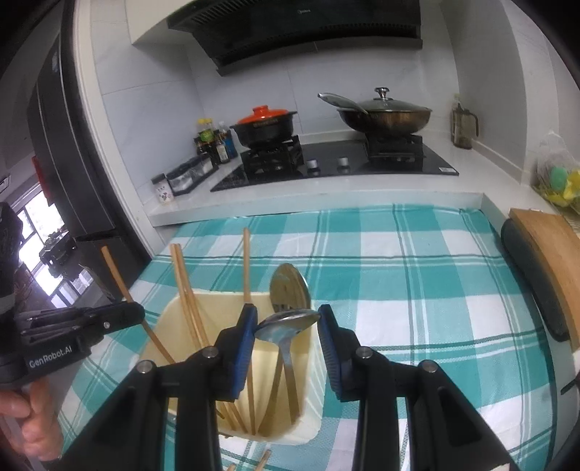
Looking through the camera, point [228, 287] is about 15.7 inches away.
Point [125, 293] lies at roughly 6.3 inches from the camera.
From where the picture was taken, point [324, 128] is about 35.3 inches away.
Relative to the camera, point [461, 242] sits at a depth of 13.3 inches.
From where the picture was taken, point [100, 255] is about 36.5 inches away.
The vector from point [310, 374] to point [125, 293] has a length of 6.7 inches.
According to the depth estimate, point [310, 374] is 5.3 inches from the camera.
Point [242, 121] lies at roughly 26.2 inches from the camera.
